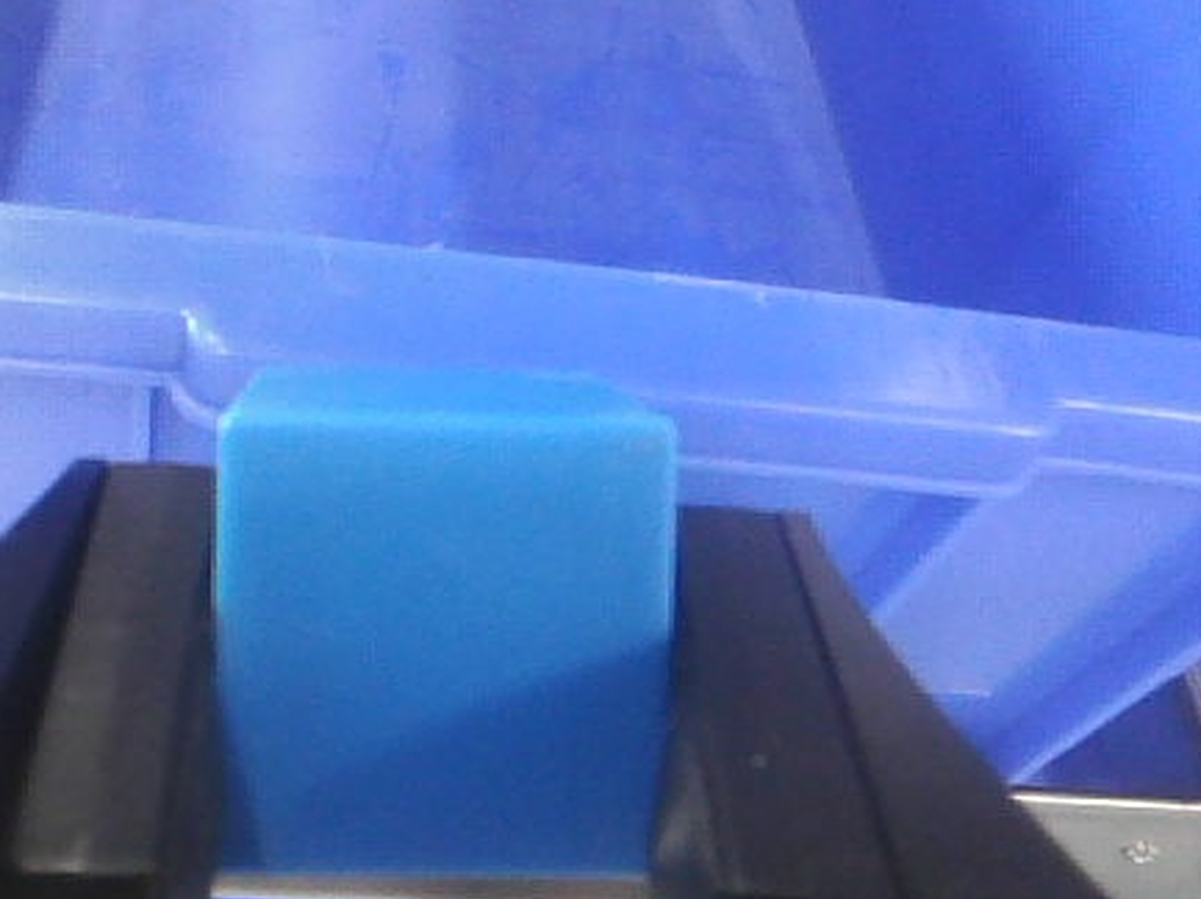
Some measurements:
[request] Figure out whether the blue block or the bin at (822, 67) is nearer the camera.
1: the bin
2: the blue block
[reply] 2
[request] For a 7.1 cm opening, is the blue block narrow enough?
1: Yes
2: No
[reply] 1
